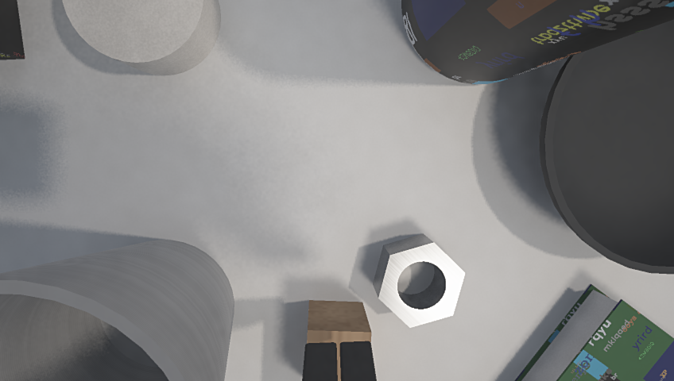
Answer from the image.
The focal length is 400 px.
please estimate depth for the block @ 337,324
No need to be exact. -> About 16 cm
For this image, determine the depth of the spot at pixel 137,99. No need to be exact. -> About 16 cm
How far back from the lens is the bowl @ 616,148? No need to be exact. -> About 17 cm
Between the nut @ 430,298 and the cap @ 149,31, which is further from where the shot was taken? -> The nut
